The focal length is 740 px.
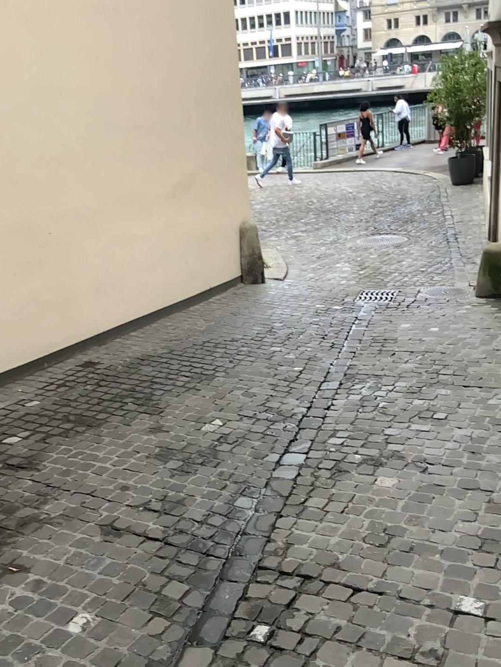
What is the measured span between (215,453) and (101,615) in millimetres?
1472

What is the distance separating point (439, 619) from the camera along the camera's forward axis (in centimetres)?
250

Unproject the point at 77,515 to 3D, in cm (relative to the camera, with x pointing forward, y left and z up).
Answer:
(337, 80, -85)

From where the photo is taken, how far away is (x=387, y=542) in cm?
300

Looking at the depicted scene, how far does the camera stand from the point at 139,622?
2.59 metres

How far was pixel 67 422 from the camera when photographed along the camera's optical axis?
452 cm

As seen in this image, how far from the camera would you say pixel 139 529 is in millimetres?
3236

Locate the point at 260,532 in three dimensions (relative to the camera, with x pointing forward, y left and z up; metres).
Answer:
(3.17, -0.04, -0.87)

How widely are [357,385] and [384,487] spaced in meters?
1.48

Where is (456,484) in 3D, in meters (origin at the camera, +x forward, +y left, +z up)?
(3.45, -0.96, -0.71)

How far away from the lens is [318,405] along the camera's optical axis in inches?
181

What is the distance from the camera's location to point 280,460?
3.89 m

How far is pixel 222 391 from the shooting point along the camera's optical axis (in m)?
4.95

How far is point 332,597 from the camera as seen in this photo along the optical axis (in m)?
2.67
